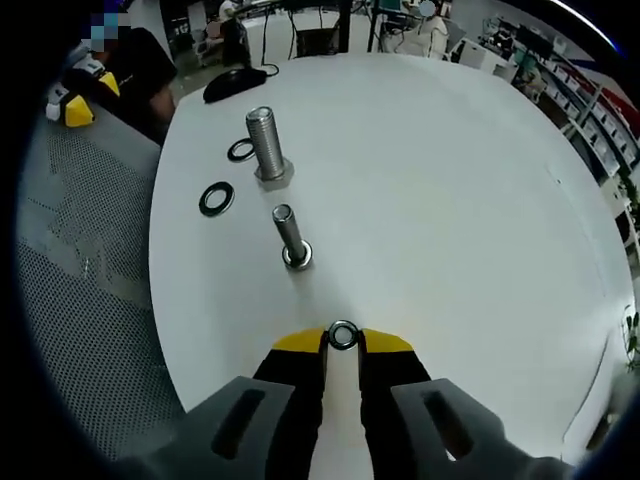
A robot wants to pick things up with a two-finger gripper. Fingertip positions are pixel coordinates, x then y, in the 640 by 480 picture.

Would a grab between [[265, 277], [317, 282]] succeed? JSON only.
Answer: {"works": false, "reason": "misses"}

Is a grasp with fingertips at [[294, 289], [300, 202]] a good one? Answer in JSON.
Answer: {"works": true}

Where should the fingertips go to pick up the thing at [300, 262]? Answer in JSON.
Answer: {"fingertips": [[265, 260], [316, 220]]}

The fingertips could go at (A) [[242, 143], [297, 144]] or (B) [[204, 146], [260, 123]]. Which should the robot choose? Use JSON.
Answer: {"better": "A", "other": "misses"}

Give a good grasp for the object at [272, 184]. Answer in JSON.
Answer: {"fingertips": [[229, 164], [303, 132]]}

